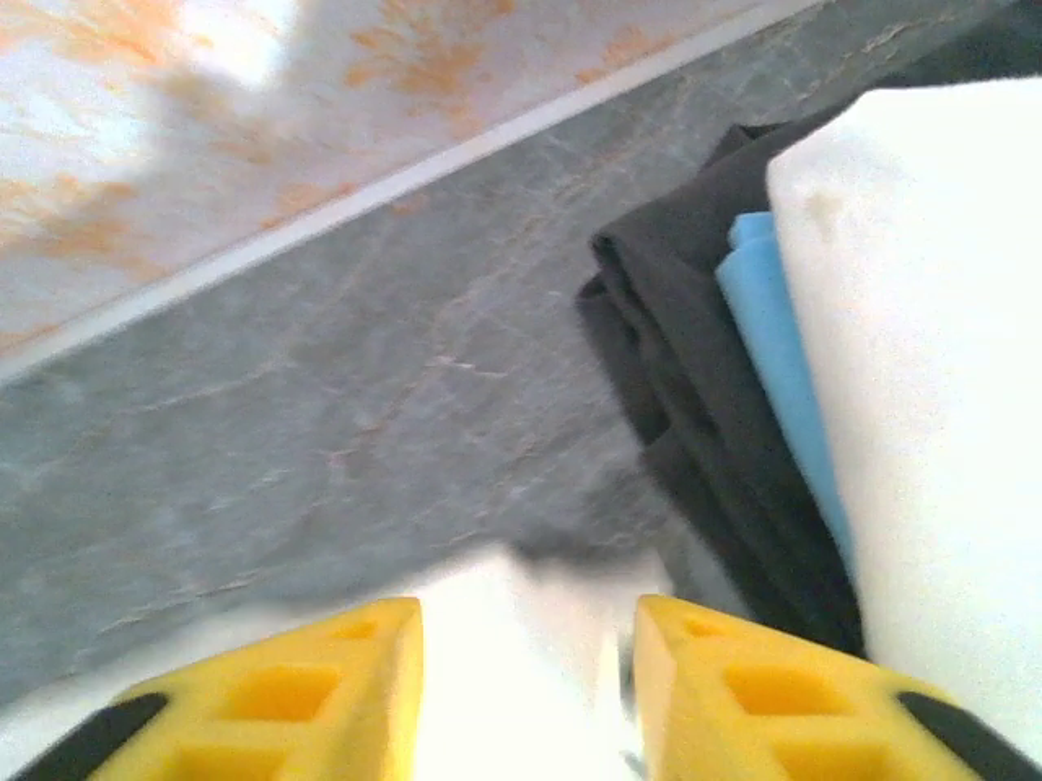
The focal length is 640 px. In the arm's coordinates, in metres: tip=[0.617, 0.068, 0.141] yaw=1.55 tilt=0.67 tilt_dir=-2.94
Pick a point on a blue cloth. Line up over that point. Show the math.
Blue cloth: at (785, 350)
Going straight down, the gripper lands at: (591, 564)
Offset right in the image: about 0.051 m
Offset up in the image: about 0.053 m
Image right, in the arm's axes = (cos(yaw), sin(yaw)) = (cos(1.55), sin(1.55)) = (0.021, 1.000)
Image up, in the arm's axes = (-sin(yaw), cos(yaw)) = (-1.000, 0.021)
Move = offset right * image right + offset up * image up = 0.051 * (0.021, 1.000) + 0.053 * (-1.000, 0.021) = (-0.052, 0.052) m
Target = tip + move = (0.617, 0.068) + (-0.052, 0.052) = (0.565, 0.120) m
Distance to move = sqrt((-0.052)^2 + 0.052^2) = 0.074 m
Lined up to begin with (within 0.02 m)? 0.074 >= 0.02, so no
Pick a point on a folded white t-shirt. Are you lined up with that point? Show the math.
Folded white t-shirt: at (928, 326)
Going straight down, the gripper lands at: (591, 564)
Offset right in the image: about 0.069 m
Offset up in the image: about 0.049 m
Image right, in the arm's axes = (cos(yaw), sin(yaw)) = (cos(1.55), sin(1.55)) = (0.021, 1.000)
Image up, in the arm's axes = (-sin(yaw), cos(yaw)) = (-1.000, 0.021)
Move = offset right * image right + offset up * image up = 0.069 * (0.021, 1.000) + 0.049 * (-1.000, 0.021) = (-0.048, 0.070) m
Target = tip + move = (0.617, 0.068) + (-0.048, 0.070) = (0.569, 0.138) m
Distance to move = sqrt((-0.048)^2 + 0.070^2) = 0.085 m
Lined up (within 0.02 m)? 0.085 >= 0.02, so no
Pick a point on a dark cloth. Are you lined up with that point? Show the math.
Dark cloth: at (684, 383)
Going straight down, the gripper lands at: (591, 564)
Offset right in the image: about 0.030 m
Offset up in the image: about 0.053 m
Image right, in the arm's axes = (cos(yaw), sin(yaw)) = (cos(1.55), sin(1.55)) = (0.021, 1.000)
Image up, in the arm's axes = (-sin(yaw), cos(yaw)) = (-1.000, 0.021)
Move = offset right * image right + offset up * image up = 0.030 * (0.021, 1.000) + 0.053 * (-1.000, 0.021) = (-0.052, 0.031) m
Target = tip + move = (0.617, 0.068) + (-0.052, 0.031) = (0.565, 0.099) m
Distance to move = sqrt((-0.052)^2 + 0.031^2) = 0.061 m
Lined up (within 0.02 m)? 0.061 >= 0.02, so no
